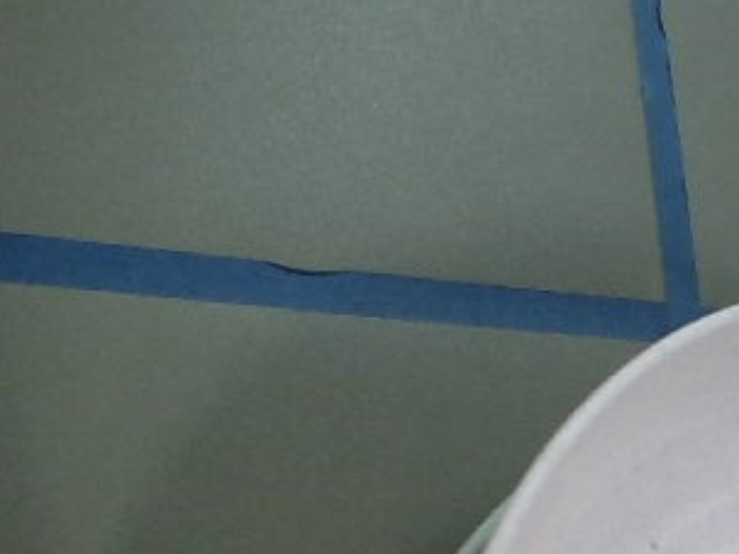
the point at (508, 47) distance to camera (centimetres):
27.1
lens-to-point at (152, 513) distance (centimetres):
20.7
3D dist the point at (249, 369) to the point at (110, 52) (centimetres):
7.2
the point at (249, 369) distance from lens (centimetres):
22.2
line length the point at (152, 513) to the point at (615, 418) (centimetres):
8.5
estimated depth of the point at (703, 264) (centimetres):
27.2
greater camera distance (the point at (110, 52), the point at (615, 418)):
point at (110, 52)
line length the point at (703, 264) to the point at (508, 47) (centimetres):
6.9
